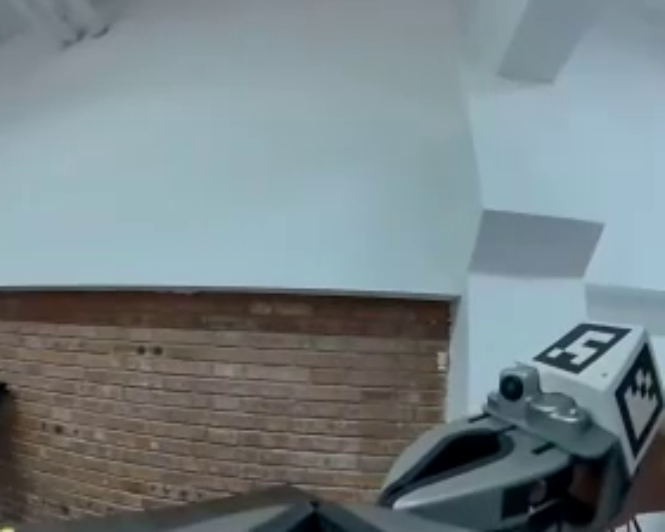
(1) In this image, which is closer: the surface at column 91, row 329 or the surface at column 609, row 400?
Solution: The surface at column 609, row 400
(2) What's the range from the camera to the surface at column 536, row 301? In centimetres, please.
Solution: About 106.9 cm
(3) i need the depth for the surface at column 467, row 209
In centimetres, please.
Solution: About 119.0 cm
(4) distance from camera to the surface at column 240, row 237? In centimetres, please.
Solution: About 120.3 cm
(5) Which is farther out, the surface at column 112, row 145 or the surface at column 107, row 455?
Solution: The surface at column 112, row 145
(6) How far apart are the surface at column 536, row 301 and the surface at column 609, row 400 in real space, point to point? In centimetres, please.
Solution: About 103.9 cm
